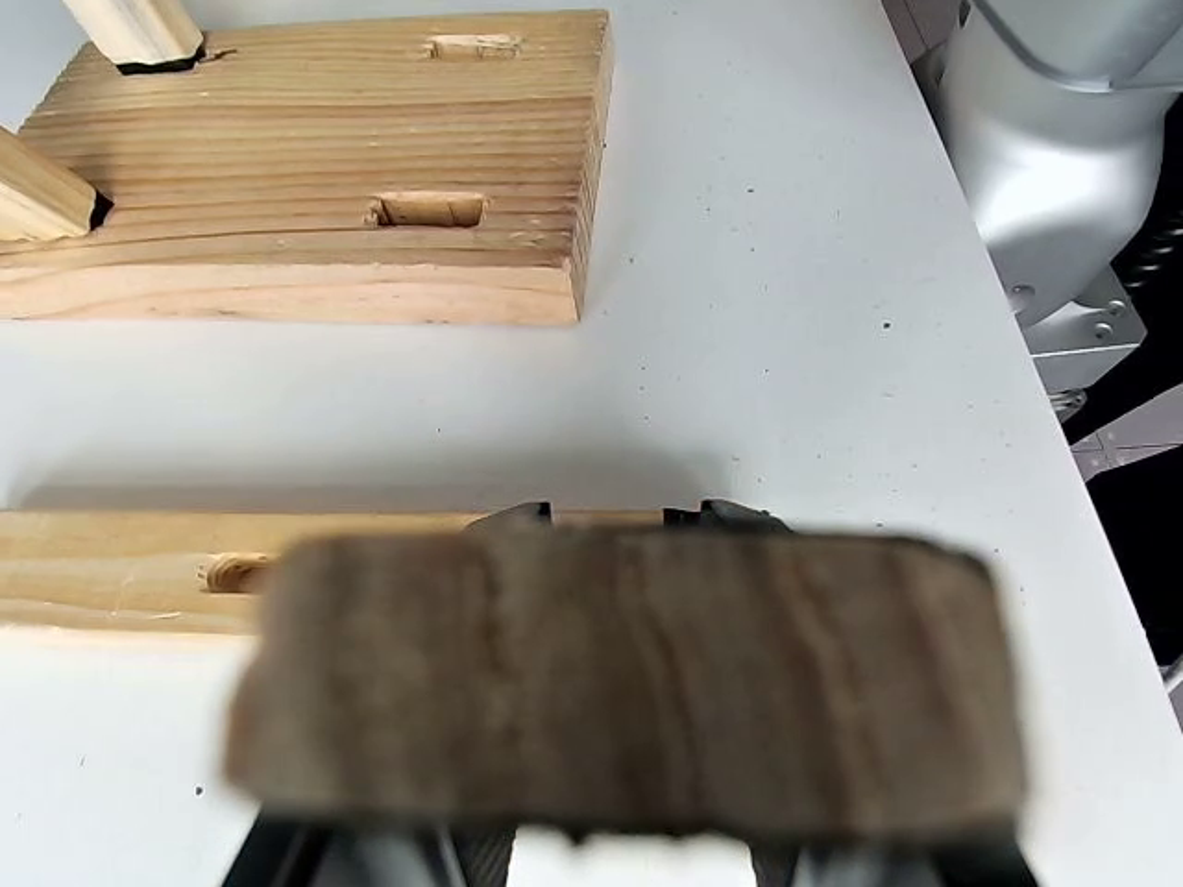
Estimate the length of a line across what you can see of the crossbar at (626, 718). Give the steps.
Real span ≈ 4.0 cm
Opposite edges: (623, 830), (632, 527)
Span in the image = √((632 − 623)² + (830 − 527)²) = 303 px
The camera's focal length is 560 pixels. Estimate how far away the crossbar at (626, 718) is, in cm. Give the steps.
Distance from the camera = focal length × real span / span in the image = 560 × 4.0 / 303 = 7.4 cm
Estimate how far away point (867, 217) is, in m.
0.20
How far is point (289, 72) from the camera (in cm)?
22.9
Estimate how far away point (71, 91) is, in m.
0.24
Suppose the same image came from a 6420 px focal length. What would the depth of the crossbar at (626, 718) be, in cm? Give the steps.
Distance from the camera = focal length × real span / span in the image = 6420 × 4.0 / 303 = 84.8 cm
